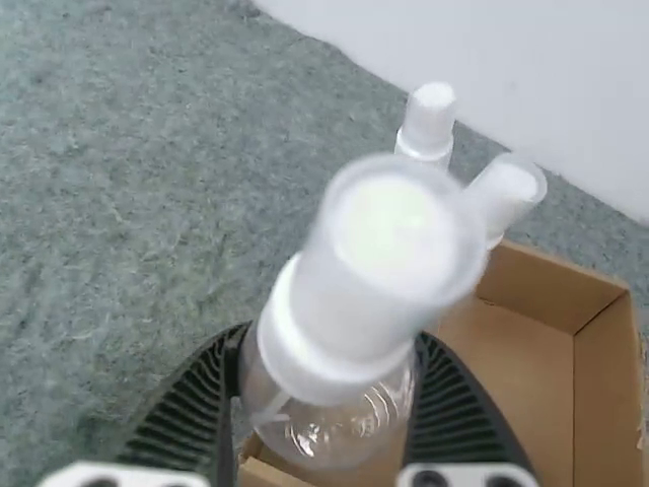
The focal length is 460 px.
Find which of the point at 420,450 and the point at 319,77 lies farther from the camera.
=> The point at 319,77.
How far off is the point at 587,204 from whoever took this picture, in cm?
=> Approximately 46.9 cm.
Do you think the point at 78,339 or the point at 270,108 is closer to the camera?
=> The point at 78,339.
Determine the distance from the point at 587,204 to the point at 247,137. Report lengths in cm.
=> Approximately 34.6 cm.
I want to know how far the point at 247,137 is from the camera. Report lengths in cm.
=> Approximately 41.5 cm.
From where this photo was taken, how far away is the point at 553,18, in cm?
=> Approximately 41.5 cm.
